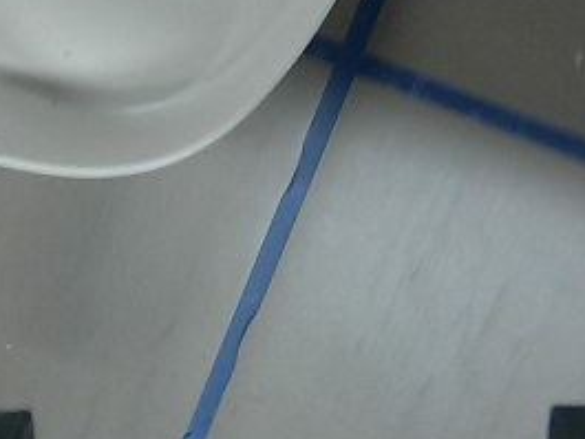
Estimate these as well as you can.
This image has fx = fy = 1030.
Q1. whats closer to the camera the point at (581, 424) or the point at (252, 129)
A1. The point at (581, 424).

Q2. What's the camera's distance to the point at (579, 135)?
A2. Approx. 458 mm.

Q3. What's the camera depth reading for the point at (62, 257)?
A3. Approx. 466 mm.

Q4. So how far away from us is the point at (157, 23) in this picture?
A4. Approx. 433 mm.

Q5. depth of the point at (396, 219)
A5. Approx. 466 mm.

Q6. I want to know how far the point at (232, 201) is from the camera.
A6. Approx. 461 mm.

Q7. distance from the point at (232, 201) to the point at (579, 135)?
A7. Approx. 154 mm.

